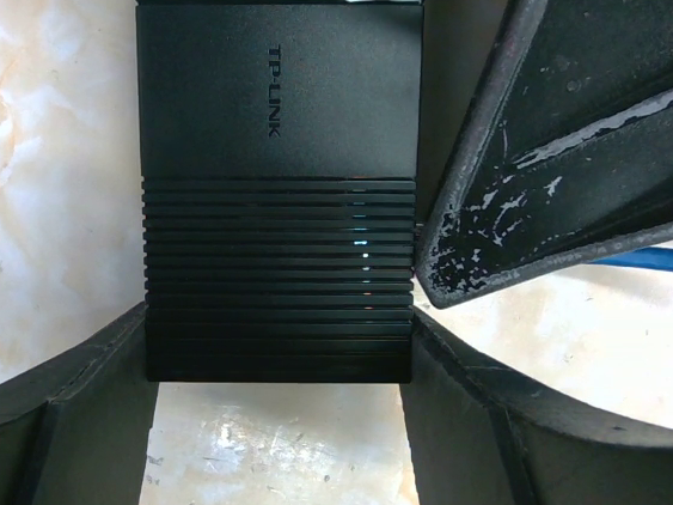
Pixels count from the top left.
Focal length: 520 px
Say whether the point at (x=471, y=426) is located less than 50 millimeters from the camera that shot this. Write 1 for yes and 0 for no.
0
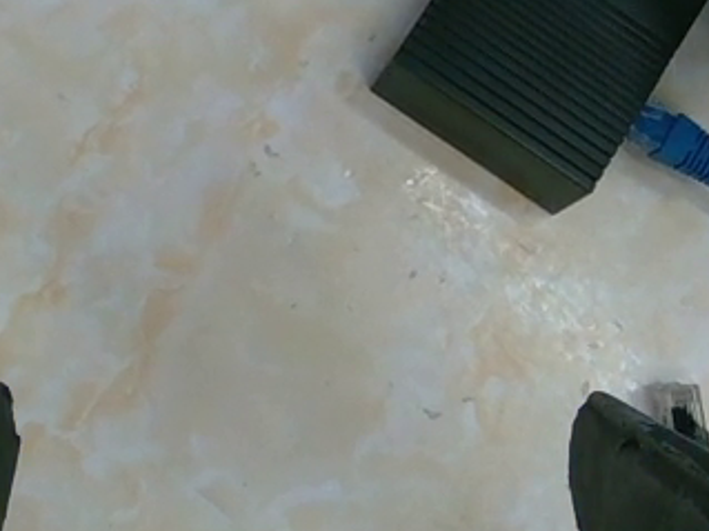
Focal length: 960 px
Say whether the point at (x=341, y=374) is located less than 100 millimeters from the camera that shot this. Write 1 for yes and 0 for no.
0
